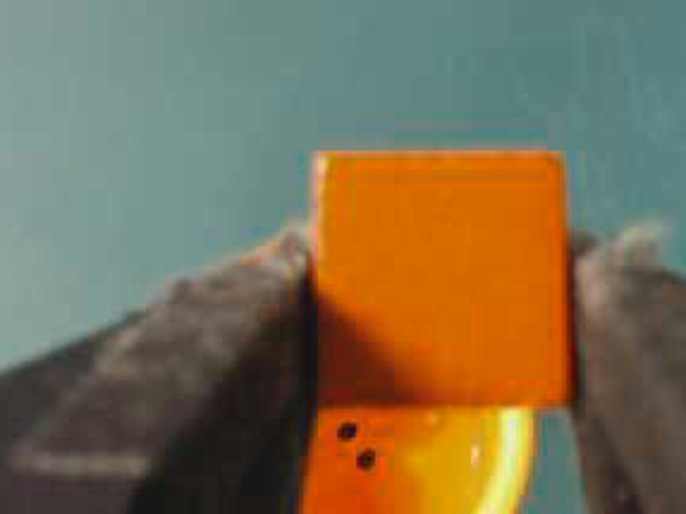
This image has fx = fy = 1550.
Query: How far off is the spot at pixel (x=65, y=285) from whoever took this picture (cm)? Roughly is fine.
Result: 30 cm
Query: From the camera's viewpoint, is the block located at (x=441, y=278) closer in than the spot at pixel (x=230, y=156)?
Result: yes
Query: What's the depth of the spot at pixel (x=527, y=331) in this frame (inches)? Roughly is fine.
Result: 5 in
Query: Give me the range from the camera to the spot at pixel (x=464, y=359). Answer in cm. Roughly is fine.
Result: 14 cm
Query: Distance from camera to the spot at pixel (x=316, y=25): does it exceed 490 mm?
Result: no
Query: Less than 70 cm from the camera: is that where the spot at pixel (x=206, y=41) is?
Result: yes
